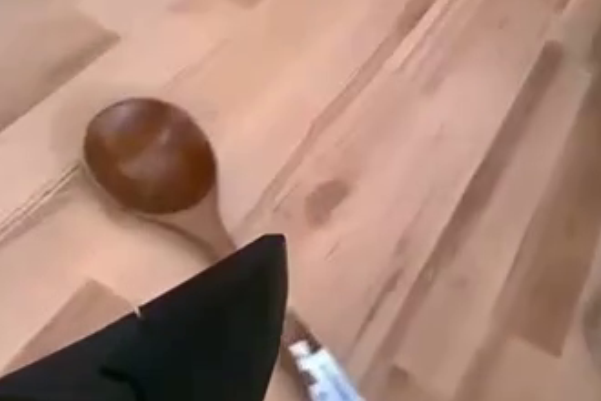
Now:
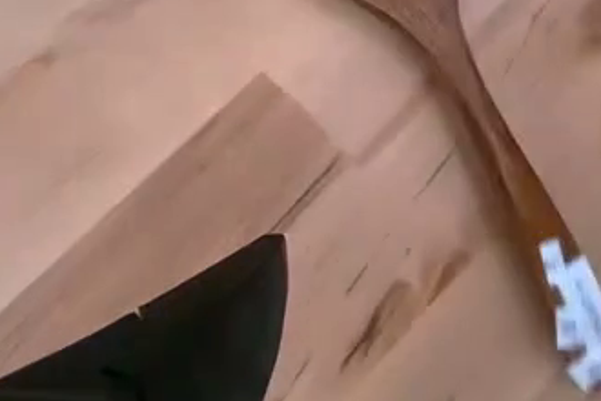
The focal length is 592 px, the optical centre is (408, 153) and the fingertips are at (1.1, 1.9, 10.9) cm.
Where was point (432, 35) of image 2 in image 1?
[204, 232]
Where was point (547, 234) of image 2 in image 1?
[296, 340]
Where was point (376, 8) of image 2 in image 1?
[164, 222]
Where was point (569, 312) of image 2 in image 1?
[320, 387]
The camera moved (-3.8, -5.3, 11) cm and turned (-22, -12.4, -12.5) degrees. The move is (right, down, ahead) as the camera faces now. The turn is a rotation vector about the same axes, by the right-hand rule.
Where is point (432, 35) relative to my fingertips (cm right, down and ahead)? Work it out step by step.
Match in image 1: (204, 232)
Lens distortion: small
Corrected for the turn = (204, 232) rotated by (22, 12.4, 12.5) degrees = (348, -29)
Disparity in x = 348 - 432 = -84 px
Pixels from centre = 348 - 408 = -60 px
Depth = (focal length * move right - pixels from centre * move ahead) / disparity = (592 * (-3.8) - (-60) * 11) / (-84) = (-2249.6 - (-660)) / (-84) = -1589.6 / (-84) = 18.9 cm
Right of the camera = (x - centre x) * depth / focal length = (432 - 408) * 18.9 / 592 = 0.8 cm
Down from the camera = (y - centre y) * depth / focal length = (35 - 153) * 18.9 / 592 = -3.8 cm
Offset = (right, down, depth) - fingertips = (0.8, -3.8, 18.9) - (1.1, 1.9, 10.9) = (-0.3, -5.7, 8.0) cm
Between the fingers? no
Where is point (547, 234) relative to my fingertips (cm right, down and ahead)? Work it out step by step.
Match in image 1: (296, 340)
Lens distortion: small
Corrected for the turn = (296, 340) rotated by (22, 12.4, 12.5) degrees = (416, 93)
Disparity in y = 93 - 234 = -141 px
Pixels from centre = 93 - 153 = -60 px
Depth = (focal length * move down - pixels from centre * move ahead) / disparity = (592 * (-5.3) - (-60) * 11) / (-141) = (-3137.6 - (-660)) / (-141) = -2477.6 / (-141) = 17.6 cm
Right of the camera = (x - centre x) * depth / focal length = (547 - 408) * 17.6 / 592 = 4.1 cm
Down from the camera = (y - centre y) * depth / focal length = (234 - 153) * 17.6 / 592 = 2.4 cm
Offset = (right, down, depth) - fingertips = (4.1, 2.4, 17.6) - (1.1, 1.9, 10.9) = (3.0, 0.5, 6.7) cm
Between the fingers? no
